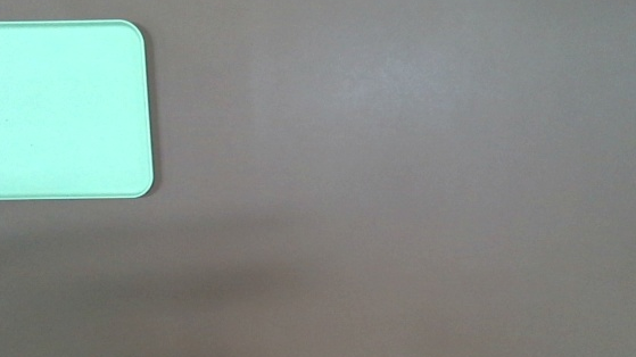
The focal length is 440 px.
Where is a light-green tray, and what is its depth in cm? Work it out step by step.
Position in the image: (48, 116)
Opposite edges: (46, 22), (49, 198)
Apparent size = sqrt((49 - 46)**2 + (198 - 22)**2) = 176 px
Physical size ~ 26.7 cm
Distance from the camera = focal length * physical size / apparent size = 440 * 26.7 / 176 = 66.8 cm
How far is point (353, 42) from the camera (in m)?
0.661
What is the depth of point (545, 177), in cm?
69.3
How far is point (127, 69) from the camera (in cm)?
66.4
